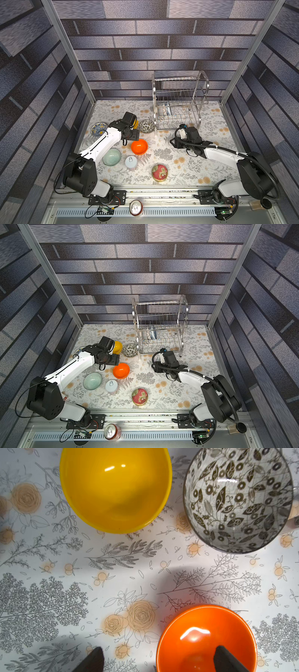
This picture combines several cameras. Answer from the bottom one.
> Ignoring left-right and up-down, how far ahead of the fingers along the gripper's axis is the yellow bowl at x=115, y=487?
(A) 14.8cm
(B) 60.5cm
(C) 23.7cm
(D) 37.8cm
(A)
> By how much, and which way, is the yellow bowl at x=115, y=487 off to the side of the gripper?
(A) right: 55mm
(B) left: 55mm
(B)
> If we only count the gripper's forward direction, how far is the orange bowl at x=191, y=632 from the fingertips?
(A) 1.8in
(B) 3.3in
(B)
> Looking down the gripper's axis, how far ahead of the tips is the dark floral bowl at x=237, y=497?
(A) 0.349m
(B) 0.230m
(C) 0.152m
(C)
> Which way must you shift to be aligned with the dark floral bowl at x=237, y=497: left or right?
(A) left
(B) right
(B)
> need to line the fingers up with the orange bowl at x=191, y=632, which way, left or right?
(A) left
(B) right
(B)
